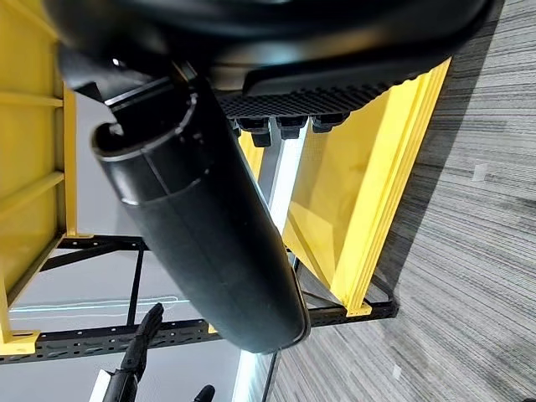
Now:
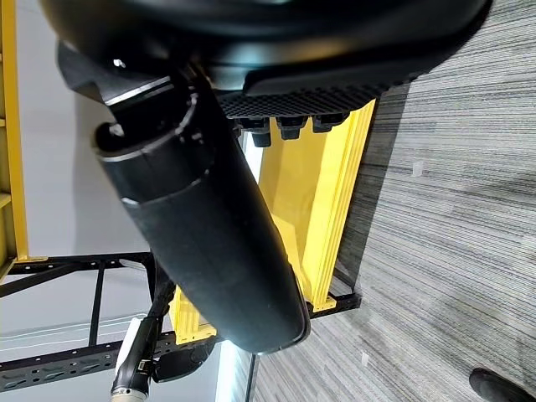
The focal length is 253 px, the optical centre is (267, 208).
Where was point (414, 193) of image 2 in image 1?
[473, 198]
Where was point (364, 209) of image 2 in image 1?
[411, 213]
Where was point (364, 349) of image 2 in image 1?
[397, 361]
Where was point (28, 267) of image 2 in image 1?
[75, 243]
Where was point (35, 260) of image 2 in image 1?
[82, 237]
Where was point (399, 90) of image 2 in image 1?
[464, 83]
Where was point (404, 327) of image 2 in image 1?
[447, 345]
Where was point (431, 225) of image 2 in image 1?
[491, 236]
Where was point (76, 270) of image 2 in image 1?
[118, 249]
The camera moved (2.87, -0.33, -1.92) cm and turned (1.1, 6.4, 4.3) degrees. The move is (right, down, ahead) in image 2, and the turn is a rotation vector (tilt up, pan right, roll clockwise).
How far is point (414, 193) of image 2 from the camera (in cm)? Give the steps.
Match in image 1: (473, 198)
Lens distortion: small
With the camera's turn undone = (473, 198) rotated by (-1.1, -6.4, -4.3) degrees = (429, 190)
Parallax in x = 429 - 414 = 15 px
Pixels from centre = 429 - 267 = 162 px
Depth = (focal length · move right - pixels from centre · move ahead) / parallax = (253 · 2.87 - 162 · (-1.92)) / 15 = (726.11 - (-311.04)) / 15 = 1037.15 / 15 = 69.1 cm
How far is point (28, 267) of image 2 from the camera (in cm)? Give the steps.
Match in image 1: (75, 243)
Lens distortion: small
With the camera's turn undone = (75, 243) rotated by (-1.1, -6.4, -4.3) degrees = (29, 269)
Parallax in y = 269 - 267 = 2 px, too small to triangulate
Estimated depth ≈ 82.1 cm
